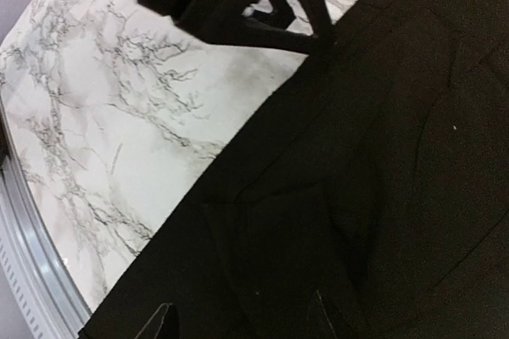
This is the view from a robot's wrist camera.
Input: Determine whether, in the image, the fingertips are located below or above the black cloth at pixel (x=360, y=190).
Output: below
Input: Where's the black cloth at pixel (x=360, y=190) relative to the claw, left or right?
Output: right
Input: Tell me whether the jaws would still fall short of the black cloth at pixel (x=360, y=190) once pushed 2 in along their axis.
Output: yes
